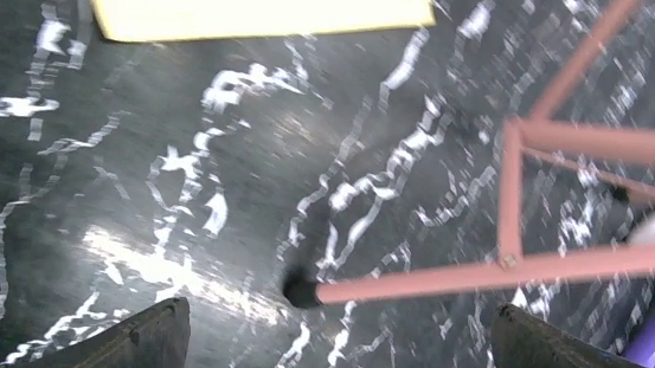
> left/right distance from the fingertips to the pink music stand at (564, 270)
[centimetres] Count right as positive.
+11.0
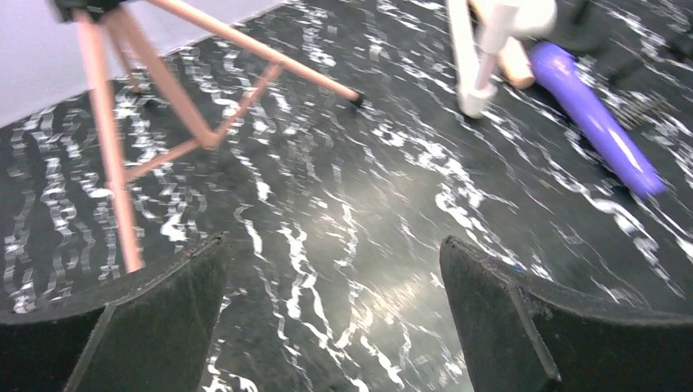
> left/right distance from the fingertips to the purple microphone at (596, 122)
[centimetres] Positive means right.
+31.4
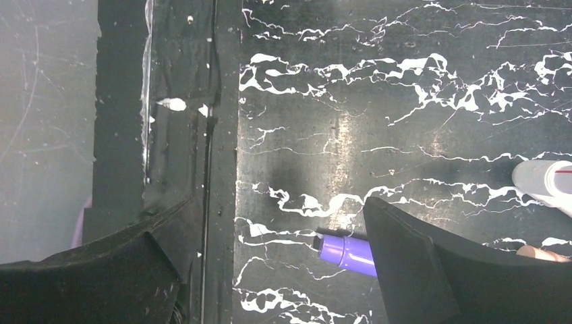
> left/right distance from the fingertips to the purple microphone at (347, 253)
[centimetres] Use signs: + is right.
+6.0
